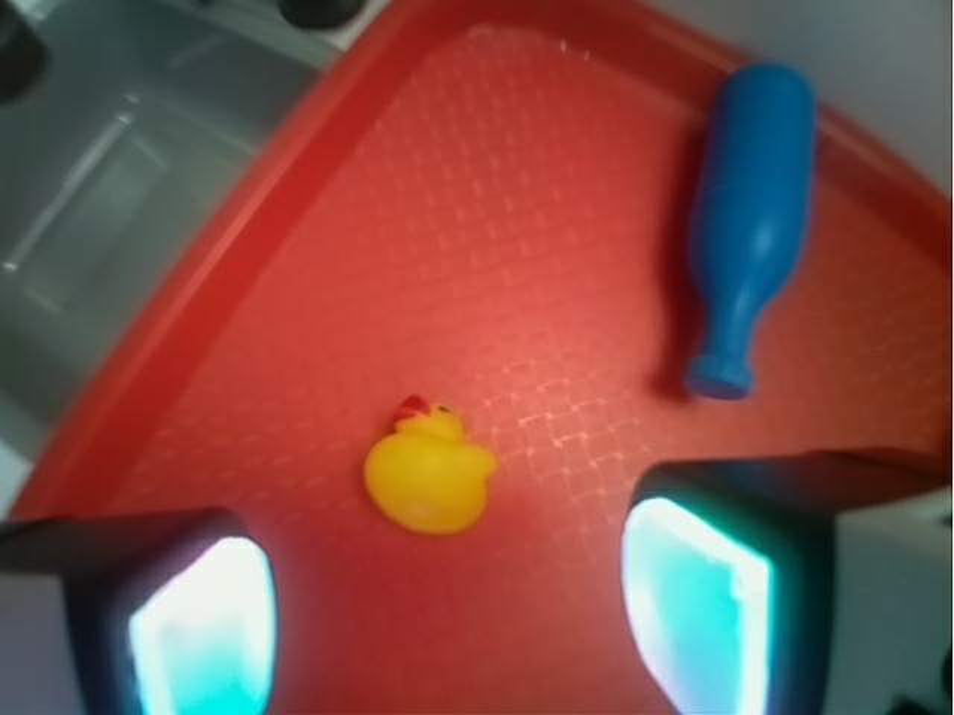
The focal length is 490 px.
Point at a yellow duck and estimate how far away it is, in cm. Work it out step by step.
Position in the image: (430, 474)
Endpoints: (383, 438), (484, 510)
Apparent size = √((484 - 383)² + (510 - 438)²) = 124 px
Physical size ≈ 3.1 cm
Distance = focal length × physical size / apparent size = 490 × 3.1 / 124 = 12.2 cm
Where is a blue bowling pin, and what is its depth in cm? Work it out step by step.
Position in the image: (755, 225)
Endpoints: (690, 223), (804, 239)
Apparent size = √((804 - 690)² + (239 - 223)²) = 115 px
Physical size ≈ 3.1 cm
Distance = focal length × physical size / apparent size = 490 × 3.1 / 115 = 13.2 cm
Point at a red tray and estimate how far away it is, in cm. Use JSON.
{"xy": [494, 225], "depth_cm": 15.9}
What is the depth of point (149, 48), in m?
0.18
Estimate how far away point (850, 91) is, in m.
0.16
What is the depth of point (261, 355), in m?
0.15
